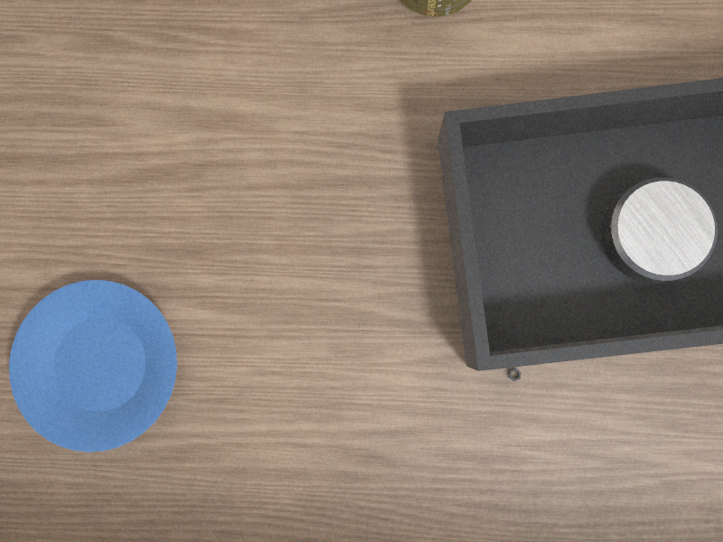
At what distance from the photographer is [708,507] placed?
553 mm

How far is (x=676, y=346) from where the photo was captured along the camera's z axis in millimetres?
493

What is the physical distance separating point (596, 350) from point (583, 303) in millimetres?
82

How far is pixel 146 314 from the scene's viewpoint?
571 mm

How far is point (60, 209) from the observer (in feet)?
1.96

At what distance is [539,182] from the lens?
58.1cm

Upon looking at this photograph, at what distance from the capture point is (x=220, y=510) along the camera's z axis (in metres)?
0.57

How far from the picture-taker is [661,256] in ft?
1.76

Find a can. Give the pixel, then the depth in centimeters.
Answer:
(659, 230), 53.8 centimeters

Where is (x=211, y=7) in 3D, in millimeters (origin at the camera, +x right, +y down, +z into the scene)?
(-137, -241, 610)

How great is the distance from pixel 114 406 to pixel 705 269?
0.52m

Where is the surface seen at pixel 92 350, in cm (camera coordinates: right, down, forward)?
(-23.4, 6.9, 58.1)

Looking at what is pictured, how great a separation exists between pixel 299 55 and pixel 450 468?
0.39 metres

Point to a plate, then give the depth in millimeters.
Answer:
(92, 366), 580 millimeters

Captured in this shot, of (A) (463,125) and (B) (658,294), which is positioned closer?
(A) (463,125)

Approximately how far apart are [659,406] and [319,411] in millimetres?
287

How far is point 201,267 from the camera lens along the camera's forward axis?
0.59m

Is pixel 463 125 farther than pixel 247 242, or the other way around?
pixel 247 242

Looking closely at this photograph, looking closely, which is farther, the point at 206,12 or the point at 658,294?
the point at 206,12
